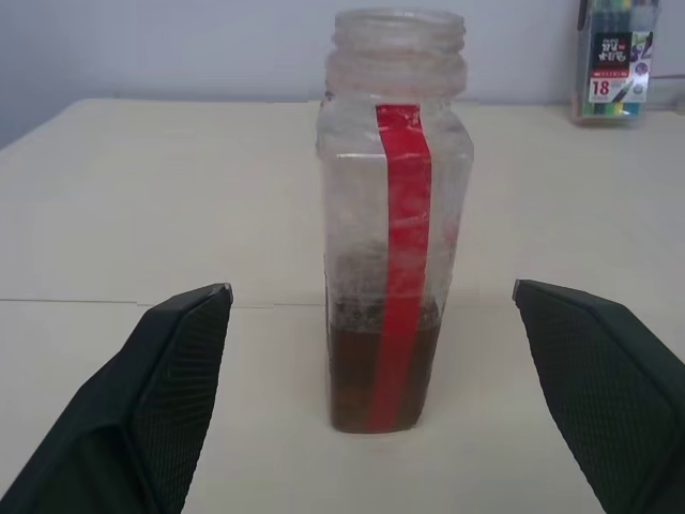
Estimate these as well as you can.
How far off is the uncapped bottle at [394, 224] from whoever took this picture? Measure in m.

Approximately 0.123 m.

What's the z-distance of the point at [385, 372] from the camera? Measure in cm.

Approximately 15.6 cm.

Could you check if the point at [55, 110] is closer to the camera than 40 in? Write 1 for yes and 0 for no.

1

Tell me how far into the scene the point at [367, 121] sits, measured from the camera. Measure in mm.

Approximately 122 mm.

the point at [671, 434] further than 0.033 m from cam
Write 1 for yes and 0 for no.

1

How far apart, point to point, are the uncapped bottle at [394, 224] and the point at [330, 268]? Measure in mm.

Approximately 28 mm.

